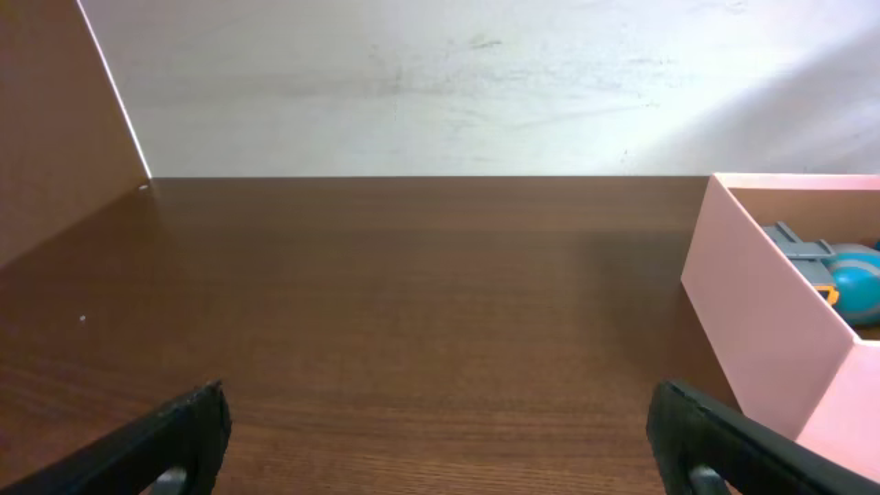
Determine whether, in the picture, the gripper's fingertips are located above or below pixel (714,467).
Above

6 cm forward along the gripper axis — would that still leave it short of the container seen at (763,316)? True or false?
True

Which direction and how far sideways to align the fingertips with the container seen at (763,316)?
Right 19.2 cm

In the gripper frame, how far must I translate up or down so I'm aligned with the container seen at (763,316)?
Down 8.0 cm

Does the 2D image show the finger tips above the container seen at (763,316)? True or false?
False

